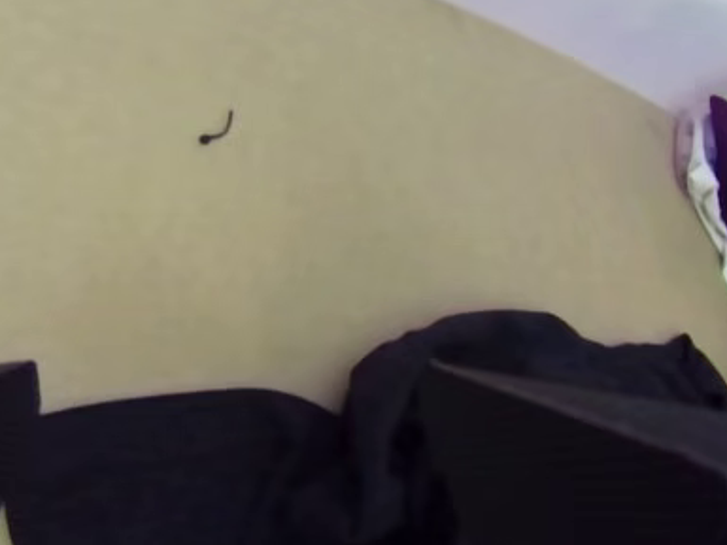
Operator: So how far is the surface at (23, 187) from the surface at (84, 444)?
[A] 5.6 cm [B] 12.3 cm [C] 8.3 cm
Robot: B
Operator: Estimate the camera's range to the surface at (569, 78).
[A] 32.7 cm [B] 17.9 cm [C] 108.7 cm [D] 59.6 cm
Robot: D
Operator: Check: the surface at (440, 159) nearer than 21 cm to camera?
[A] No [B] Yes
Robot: A
